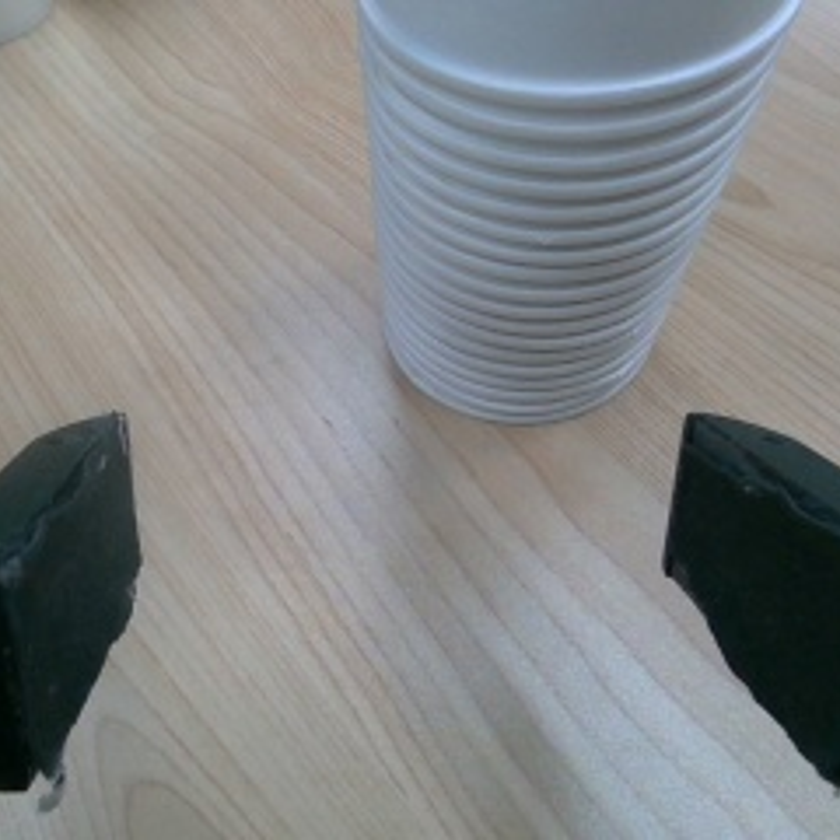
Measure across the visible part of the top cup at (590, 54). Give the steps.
Physical span ≈ 5.5 cm
Edges: (393, 54), (761, 54)
Apparent span = 761 - 393 = 368 px
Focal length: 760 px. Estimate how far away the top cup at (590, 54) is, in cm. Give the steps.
Depth = focal length * physical span / apparent span = 760 * 5.5 / 368 = 11.4 cm
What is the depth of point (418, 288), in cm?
16.5
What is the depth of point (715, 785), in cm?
14.6
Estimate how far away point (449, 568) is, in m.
0.173
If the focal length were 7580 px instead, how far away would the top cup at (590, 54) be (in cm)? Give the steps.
Depth = focal length * physical span / apparent span = 7580 * 5.5 / 368 = 113.3 cm
